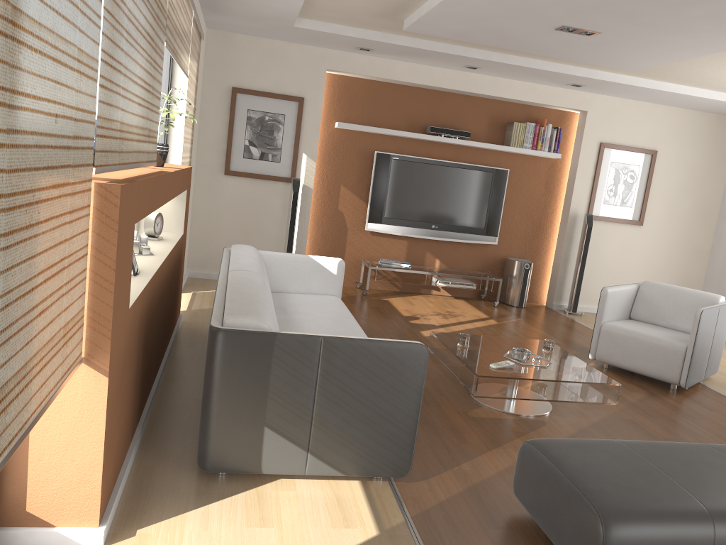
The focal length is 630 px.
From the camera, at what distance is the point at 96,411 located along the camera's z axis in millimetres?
2025

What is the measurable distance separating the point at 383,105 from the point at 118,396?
5333 mm

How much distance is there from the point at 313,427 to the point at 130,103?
1.47m

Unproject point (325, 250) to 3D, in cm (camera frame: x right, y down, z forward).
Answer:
(-42, -25, 710)

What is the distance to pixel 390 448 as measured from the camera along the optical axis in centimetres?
269

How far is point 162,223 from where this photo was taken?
13.4 ft

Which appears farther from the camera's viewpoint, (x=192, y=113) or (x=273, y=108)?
(x=273, y=108)

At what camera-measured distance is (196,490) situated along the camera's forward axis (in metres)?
2.52

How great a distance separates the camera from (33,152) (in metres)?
1.33

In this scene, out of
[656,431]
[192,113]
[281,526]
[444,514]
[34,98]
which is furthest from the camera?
[192,113]

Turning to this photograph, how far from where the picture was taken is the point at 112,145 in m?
2.14

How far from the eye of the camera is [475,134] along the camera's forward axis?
7.19m

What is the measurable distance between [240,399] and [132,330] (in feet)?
1.64

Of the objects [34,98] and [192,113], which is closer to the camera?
[34,98]

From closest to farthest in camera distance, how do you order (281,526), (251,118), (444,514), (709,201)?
(281,526) → (444,514) → (251,118) → (709,201)

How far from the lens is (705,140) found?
24.5 ft

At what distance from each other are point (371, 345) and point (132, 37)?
1488mm

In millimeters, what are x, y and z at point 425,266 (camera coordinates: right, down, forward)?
(722, -69, 7230)

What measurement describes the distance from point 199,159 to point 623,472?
5.21 metres

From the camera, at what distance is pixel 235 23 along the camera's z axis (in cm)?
579

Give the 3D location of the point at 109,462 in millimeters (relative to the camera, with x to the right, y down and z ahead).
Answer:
(-883, 660, 2189)

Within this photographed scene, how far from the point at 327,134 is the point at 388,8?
2125 millimetres
